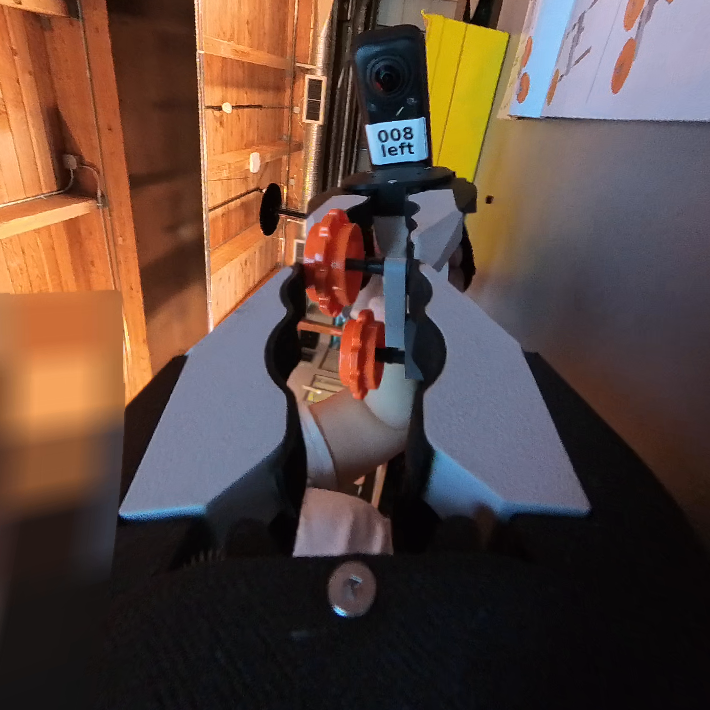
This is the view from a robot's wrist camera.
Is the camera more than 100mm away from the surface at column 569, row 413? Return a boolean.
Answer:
false
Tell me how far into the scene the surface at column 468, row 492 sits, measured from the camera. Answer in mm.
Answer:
It's roughly 69mm from the lens.
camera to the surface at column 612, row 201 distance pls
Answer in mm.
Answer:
The surface at column 612, row 201 sits about 125mm away.
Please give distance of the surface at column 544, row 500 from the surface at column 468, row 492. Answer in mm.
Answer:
Just about 11mm.
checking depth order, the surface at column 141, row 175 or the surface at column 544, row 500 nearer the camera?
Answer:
That's the surface at column 544, row 500.
